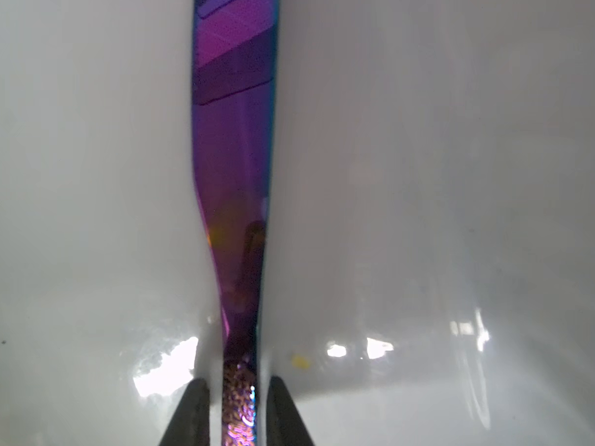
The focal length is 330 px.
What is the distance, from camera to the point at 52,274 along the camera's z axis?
0.257 feet

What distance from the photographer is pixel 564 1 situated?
0.233 ft

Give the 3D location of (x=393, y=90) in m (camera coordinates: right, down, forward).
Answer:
(0.020, -0.027, 0.075)

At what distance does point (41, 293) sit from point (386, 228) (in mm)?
92

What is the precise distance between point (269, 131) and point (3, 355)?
0.310 ft

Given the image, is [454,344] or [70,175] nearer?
[70,175]

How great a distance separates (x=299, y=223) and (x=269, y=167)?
0.60 inches

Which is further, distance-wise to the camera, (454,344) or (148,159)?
(454,344)

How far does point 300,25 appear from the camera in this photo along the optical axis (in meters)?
0.069

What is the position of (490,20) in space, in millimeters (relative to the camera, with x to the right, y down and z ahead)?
(36, -37, 72)

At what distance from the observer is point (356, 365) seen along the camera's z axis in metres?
0.095

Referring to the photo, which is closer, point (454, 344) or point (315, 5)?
point (315, 5)

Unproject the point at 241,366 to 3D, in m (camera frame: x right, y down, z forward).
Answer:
(-0.016, 0.036, 0.089)

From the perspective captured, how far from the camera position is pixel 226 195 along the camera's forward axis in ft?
0.249

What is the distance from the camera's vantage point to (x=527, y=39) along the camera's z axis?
73 millimetres

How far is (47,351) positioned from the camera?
0.085 m

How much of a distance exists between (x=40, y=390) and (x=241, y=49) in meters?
0.105

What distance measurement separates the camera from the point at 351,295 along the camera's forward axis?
0.291 feet

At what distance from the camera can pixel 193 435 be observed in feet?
0.229
